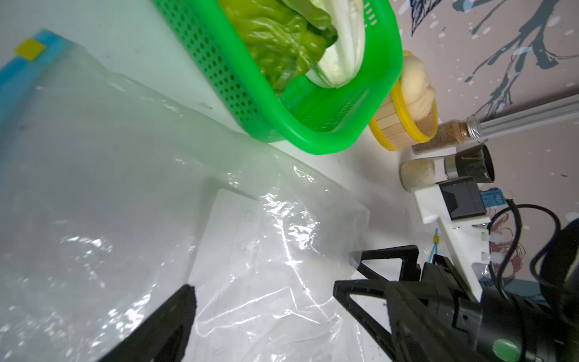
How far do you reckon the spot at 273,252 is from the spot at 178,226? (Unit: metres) About 0.10 metres
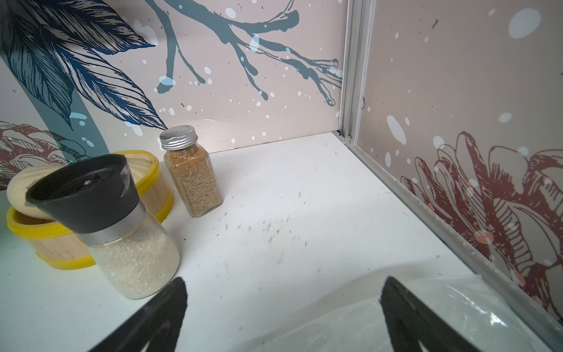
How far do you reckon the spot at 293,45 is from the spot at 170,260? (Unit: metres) About 0.45 metres
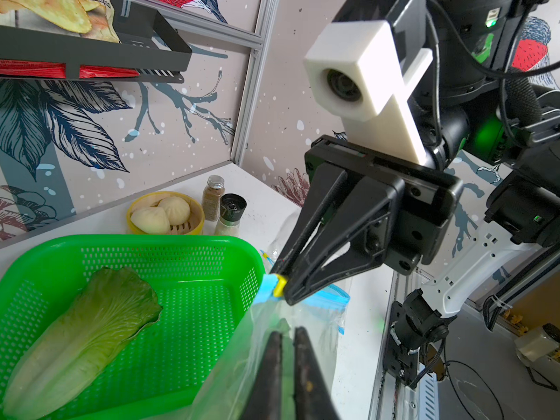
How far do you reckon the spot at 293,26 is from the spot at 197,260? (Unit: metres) About 0.71 metres
